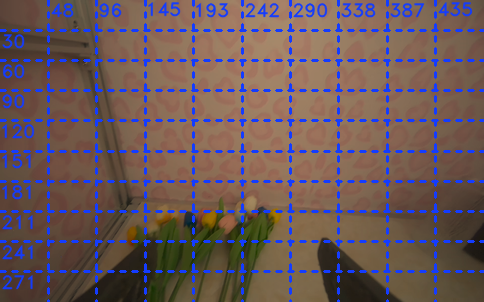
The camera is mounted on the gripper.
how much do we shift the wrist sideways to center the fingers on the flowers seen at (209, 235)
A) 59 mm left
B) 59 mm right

A

